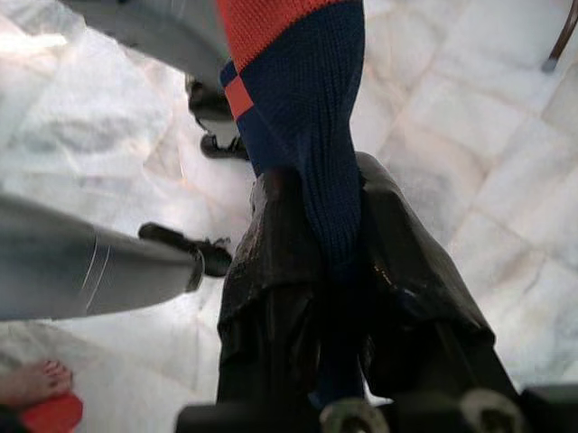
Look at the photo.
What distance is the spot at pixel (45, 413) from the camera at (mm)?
745 mm
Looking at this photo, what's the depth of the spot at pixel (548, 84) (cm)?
90 cm
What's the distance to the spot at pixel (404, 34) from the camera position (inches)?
39 in
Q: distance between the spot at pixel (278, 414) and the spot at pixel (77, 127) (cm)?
97 cm
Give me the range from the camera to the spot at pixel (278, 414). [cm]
6 cm
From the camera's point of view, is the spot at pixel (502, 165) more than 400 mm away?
yes
